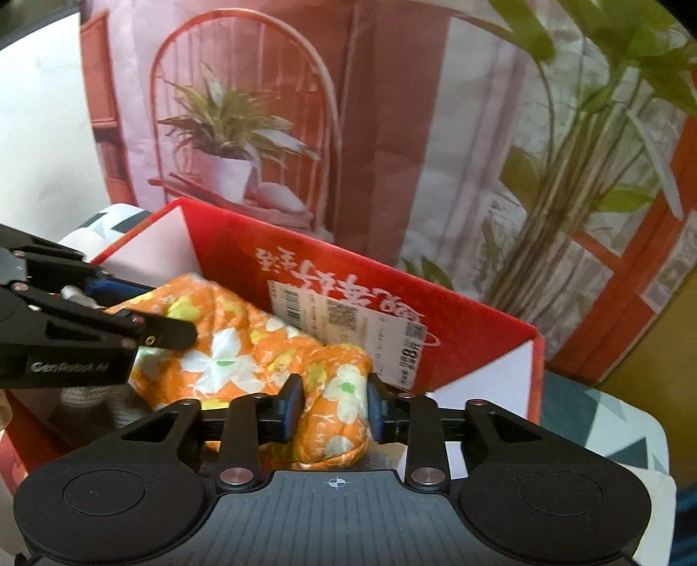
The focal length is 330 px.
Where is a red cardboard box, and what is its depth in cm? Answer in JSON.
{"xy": [244, 256], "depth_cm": 26.1}
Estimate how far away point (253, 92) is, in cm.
38.7
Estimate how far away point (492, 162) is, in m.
0.32
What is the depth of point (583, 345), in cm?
37.4
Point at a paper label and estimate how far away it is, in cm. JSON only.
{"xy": [349, 321], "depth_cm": 25.1}
